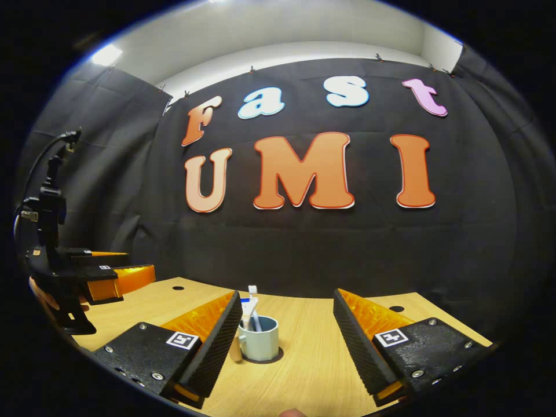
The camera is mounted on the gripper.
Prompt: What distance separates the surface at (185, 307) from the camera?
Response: 44.2 centimeters.

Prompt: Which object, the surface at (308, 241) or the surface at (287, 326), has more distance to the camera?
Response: The surface at (308, 241).

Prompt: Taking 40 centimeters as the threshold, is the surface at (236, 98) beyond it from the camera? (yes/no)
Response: Yes.

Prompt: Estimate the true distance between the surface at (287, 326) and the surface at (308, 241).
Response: 30.0 centimeters.

